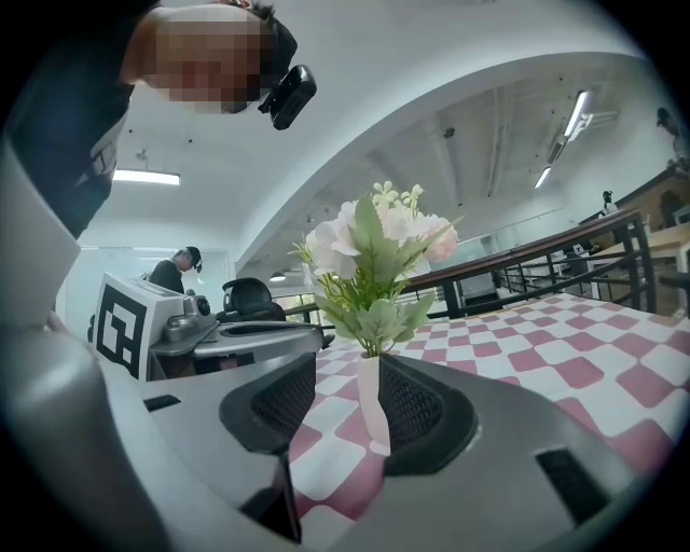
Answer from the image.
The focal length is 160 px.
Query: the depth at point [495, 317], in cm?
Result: 49
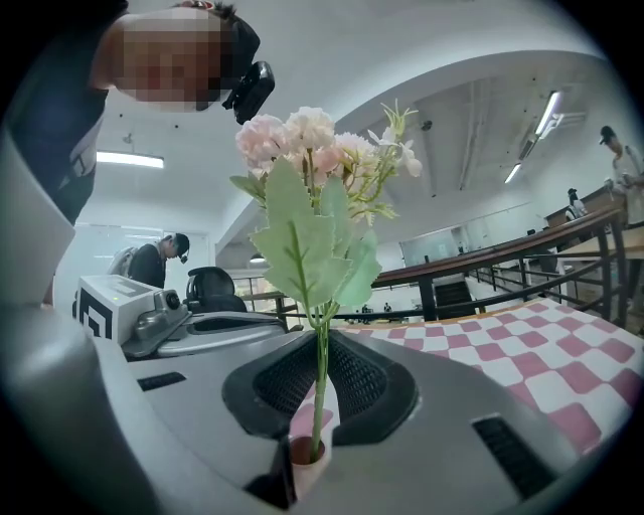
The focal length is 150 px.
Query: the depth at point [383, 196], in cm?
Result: 500
